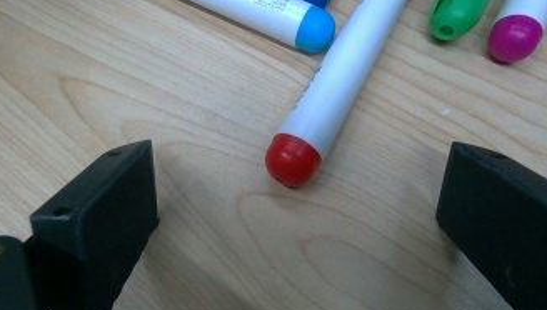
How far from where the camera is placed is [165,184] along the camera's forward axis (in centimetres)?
10.6

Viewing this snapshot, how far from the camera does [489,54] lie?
5.14 inches

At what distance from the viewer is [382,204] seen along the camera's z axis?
4.14 inches

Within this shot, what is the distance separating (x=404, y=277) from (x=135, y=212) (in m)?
0.069

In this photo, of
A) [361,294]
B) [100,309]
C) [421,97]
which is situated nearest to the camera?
[100,309]

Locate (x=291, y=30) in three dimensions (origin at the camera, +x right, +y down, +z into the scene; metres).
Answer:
(0.006, -0.041, 0.120)

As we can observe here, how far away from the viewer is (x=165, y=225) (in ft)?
0.331

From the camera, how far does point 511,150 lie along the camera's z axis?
0.373ft

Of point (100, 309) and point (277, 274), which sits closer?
point (100, 309)

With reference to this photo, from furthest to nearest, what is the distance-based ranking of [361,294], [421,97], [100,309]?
[421,97]
[361,294]
[100,309]

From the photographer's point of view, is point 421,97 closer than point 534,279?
No

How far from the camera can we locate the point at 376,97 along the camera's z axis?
0.121 m

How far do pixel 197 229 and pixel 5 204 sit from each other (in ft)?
0.187

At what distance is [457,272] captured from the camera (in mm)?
97

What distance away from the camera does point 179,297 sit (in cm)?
9.3

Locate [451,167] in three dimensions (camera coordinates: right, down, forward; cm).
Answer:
(4.2, 0.3, 8.7)

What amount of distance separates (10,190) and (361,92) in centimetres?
11.3

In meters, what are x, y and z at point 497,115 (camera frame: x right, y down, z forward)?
(0.073, -0.013, 0.119)

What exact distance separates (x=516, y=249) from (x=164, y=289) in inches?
3.12

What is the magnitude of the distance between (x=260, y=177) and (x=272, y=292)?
32 millimetres

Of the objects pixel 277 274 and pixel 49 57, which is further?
pixel 49 57

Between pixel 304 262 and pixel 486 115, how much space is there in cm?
7.6

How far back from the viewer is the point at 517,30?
11.9 centimetres
